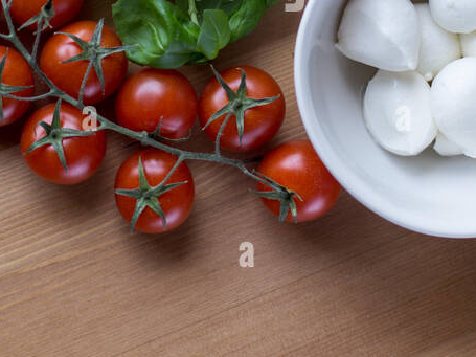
distance from camera to the cherry tomato at (x=78, y=65) (inches) ... 22
direct distance the cherry tomato at (x=78, y=65)–the mozzarella ball at (x=473, y=103) (inches) ... 6
